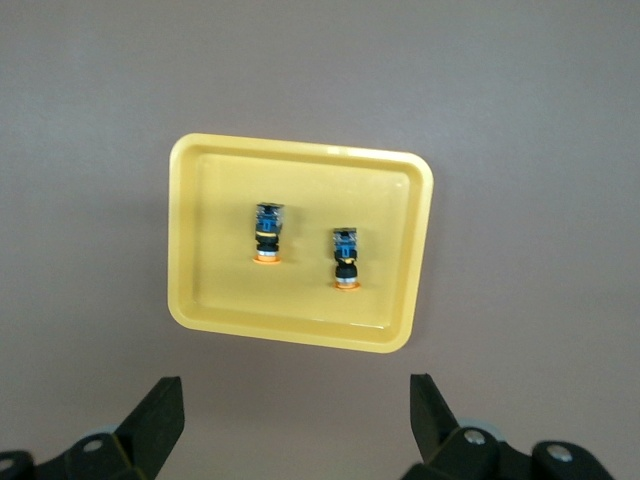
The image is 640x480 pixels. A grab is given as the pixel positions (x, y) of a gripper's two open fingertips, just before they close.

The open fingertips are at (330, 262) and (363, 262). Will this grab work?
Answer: Yes

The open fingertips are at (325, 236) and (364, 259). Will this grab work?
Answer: Yes

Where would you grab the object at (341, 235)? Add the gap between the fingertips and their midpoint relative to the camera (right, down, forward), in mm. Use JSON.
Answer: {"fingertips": [[328, 258], [365, 257]], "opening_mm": 48, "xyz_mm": [32, 22, 514]}

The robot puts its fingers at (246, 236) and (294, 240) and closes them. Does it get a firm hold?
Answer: Yes

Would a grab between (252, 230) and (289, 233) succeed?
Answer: Yes

